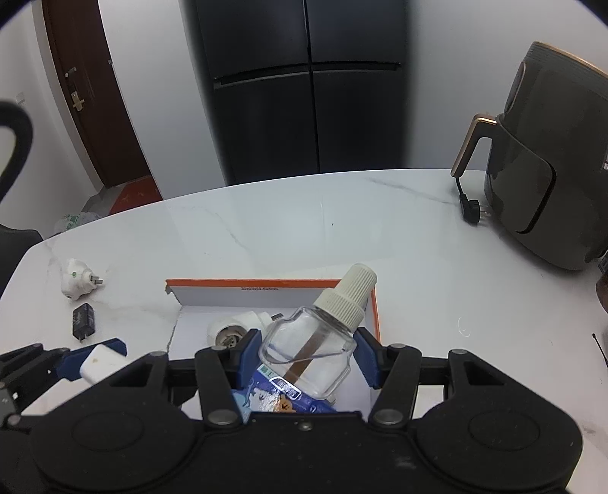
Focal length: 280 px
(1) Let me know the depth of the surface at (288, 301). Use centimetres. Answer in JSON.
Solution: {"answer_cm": 30.4}
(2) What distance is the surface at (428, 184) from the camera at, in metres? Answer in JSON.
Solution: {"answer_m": 0.460}
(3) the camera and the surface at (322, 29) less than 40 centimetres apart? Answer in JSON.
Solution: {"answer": false}
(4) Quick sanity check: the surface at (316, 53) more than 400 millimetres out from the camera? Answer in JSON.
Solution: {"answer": true}
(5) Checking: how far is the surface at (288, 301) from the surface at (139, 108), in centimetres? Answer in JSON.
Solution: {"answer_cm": 116.2}
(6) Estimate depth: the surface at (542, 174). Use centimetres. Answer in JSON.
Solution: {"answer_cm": 24.2}
